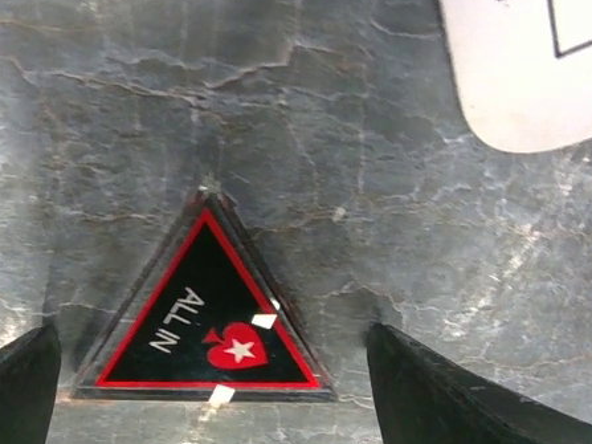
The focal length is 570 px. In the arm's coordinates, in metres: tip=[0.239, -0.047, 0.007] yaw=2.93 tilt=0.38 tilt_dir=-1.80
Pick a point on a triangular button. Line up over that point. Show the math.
Triangular button: pixel (201, 333)
Going straight down, the gripper lands at: (213, 341)
Error right in the picture ≈ -0.003 m
Error up in the picture ≈ 0.005 m
Picture right, in the arm's axes = (cos(yaw), sin(yaw)) = (cos(2.93), sin(2.93)) = (-0.978, 0.210)
Picture up, in the arm's axes = (-sin(yaw), cos(yaw)) = (-0.210, -0.978)
Move = error right × picture right + error up × picture up = -0.003 × (-0.978, 0.210) + 0.005 × (-0.210, -0.978) = (0.002, -0.006) m
New position = tip + move = (0.239, -0.047) + (0.002, -0.006) = (0.241, -0.053) m
Distance to move = √(0.002² + (-0.006)²) = 0.006 m
Lined up to begin with (within 0.02 m)? 0.006 < 0.02, so yes
